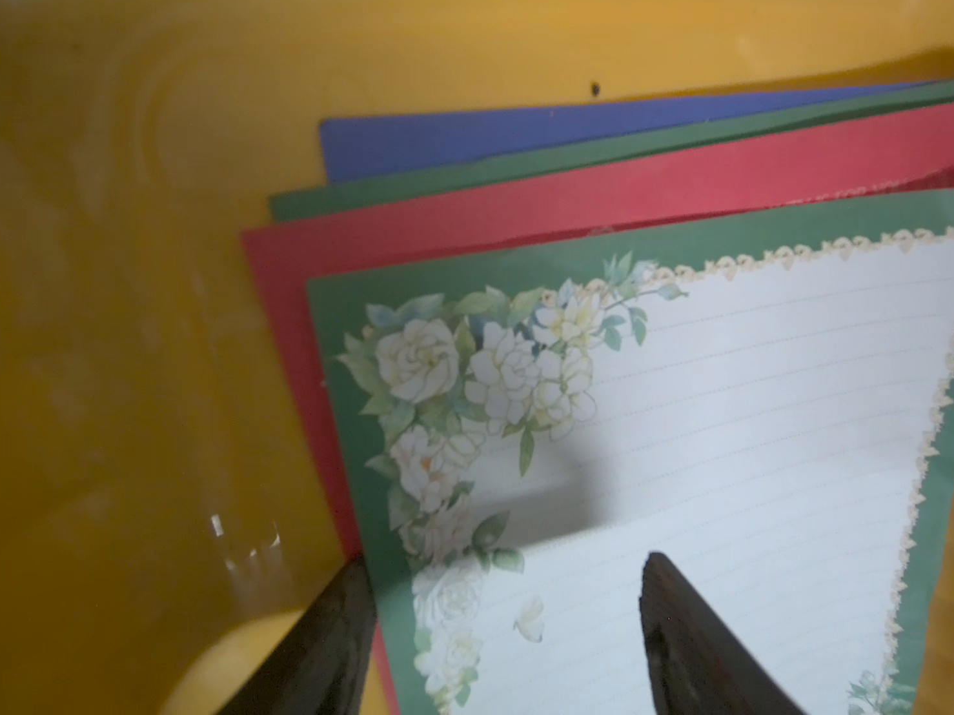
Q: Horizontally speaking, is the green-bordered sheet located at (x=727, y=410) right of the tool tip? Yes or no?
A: yes
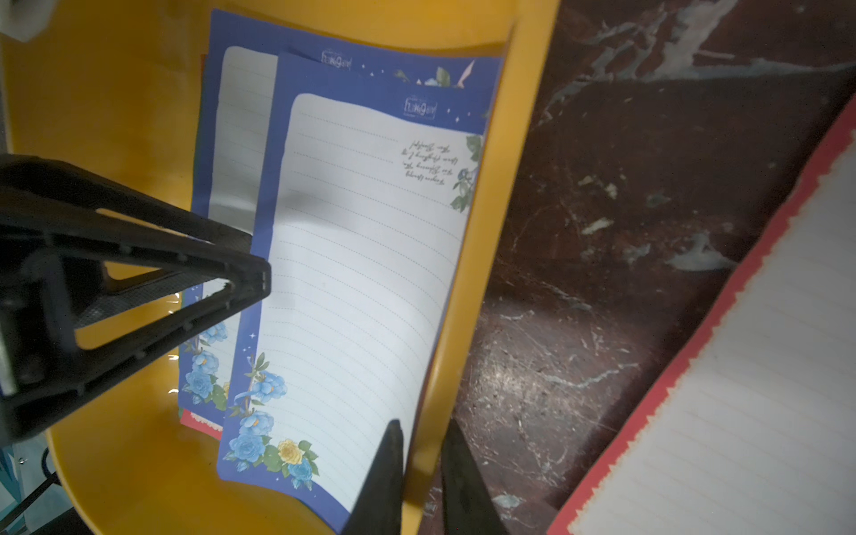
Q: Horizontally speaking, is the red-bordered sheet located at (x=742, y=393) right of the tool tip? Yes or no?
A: yes
